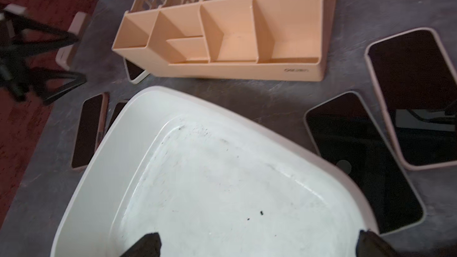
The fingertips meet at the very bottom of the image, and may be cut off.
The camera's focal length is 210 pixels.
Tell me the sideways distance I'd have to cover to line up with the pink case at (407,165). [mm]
right by 156
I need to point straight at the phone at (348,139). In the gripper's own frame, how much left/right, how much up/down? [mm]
right by 108; down by 37
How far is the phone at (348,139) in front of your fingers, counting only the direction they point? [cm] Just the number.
15.5
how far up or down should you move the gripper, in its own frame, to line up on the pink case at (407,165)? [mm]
down by 45
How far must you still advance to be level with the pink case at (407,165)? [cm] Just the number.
11.8
